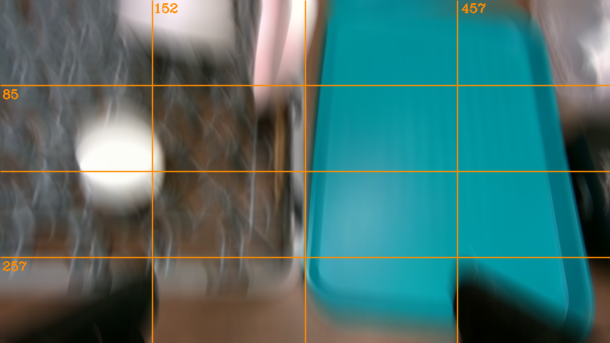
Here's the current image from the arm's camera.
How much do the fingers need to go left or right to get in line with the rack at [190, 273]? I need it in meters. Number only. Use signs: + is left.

0.080

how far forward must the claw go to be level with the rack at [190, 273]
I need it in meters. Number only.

0.093

